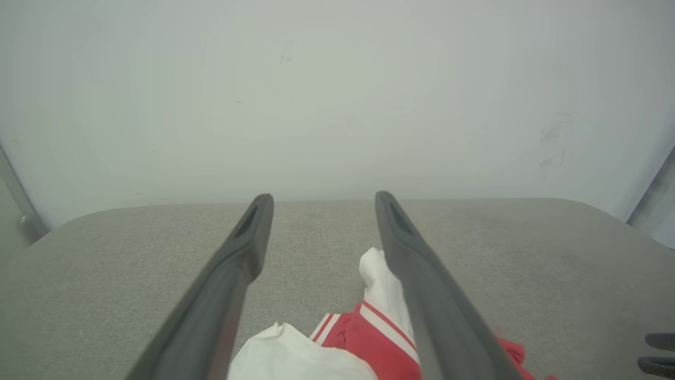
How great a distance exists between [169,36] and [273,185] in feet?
1.256

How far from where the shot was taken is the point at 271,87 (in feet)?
1.846

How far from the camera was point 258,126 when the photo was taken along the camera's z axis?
596mm

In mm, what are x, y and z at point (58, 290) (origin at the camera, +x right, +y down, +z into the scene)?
(-334, 130, 290)

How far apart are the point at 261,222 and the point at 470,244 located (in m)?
0.393

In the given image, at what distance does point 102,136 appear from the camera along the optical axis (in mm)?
565

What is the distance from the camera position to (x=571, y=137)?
0.716 metres

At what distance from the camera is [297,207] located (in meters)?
0.480

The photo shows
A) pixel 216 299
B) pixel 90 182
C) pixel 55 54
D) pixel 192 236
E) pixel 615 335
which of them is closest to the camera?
pixel 216 299

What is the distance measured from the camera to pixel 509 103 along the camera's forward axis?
648 millimetres

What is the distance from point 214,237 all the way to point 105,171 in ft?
1.449

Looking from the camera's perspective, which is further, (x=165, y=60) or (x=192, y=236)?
(x=165, y=60)

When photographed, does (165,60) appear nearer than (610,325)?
No

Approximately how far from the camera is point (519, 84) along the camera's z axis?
62.9 cm

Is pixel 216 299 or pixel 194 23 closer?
pixel 216 299

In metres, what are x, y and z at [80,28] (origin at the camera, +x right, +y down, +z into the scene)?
(-0.500, -0.300, 0.471)

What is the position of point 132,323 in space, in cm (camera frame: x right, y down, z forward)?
(-21.1, 14.7, 25.7)

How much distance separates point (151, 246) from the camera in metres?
0.364

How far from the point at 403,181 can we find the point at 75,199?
850 millimetres

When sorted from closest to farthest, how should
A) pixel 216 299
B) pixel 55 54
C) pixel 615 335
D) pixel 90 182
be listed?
1. pixel 216 299
2. pixel 615 335
3. pixel 55 54
4. pixel 90 182

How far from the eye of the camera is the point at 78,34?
47.4 cm

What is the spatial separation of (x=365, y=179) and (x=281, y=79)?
12.59 inches

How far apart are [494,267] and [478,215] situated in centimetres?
15.0
